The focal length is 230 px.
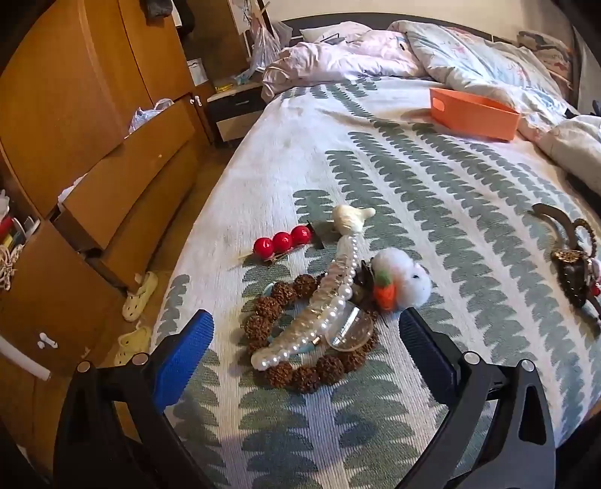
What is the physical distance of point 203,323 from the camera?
98 mm

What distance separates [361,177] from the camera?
30.1cm

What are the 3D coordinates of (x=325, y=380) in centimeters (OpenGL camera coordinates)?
(1.5, -8.7, -13.1)

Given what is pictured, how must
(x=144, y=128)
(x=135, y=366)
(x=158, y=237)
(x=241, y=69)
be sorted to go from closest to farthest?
(x=135, y=366), (x=144, y=128), (x=158, y=237), (x=241, y=69)

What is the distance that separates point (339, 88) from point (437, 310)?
78.9 cm

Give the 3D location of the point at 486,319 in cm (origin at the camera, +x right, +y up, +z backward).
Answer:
(15.1, -6.1, -13.9)

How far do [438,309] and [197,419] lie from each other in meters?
0.204

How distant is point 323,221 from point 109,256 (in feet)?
2.471

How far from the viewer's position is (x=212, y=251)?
26.0 cm

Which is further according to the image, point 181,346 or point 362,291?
point 362,291

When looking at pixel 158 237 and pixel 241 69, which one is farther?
pixel 241 69

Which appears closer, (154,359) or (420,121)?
(154,359)

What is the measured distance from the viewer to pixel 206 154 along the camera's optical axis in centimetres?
146.0

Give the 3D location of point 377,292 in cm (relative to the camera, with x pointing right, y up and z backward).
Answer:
(5.3, -3.3, -15.4)

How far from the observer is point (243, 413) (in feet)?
0.406

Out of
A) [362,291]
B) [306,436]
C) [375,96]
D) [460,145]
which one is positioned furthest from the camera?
[375,96]

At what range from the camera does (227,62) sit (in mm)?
1295

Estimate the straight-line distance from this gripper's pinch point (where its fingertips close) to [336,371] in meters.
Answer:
0.051

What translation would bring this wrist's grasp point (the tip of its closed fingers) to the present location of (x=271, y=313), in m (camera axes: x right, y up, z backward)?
(-0.021, -0.013, -0.027)

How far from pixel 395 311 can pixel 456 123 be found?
376 mm

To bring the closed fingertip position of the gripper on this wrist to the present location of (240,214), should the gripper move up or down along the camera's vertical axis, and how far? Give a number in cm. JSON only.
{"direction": "up", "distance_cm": 7.3}

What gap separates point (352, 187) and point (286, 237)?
12.5 centimetres

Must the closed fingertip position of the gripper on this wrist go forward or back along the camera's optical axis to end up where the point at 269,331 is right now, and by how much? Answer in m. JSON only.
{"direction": "forward", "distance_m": 0.022}

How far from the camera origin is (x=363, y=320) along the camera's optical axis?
0.150m

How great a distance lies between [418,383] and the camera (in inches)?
4.78

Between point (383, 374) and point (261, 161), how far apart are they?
35.4 cm

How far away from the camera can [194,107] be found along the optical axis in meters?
1.259
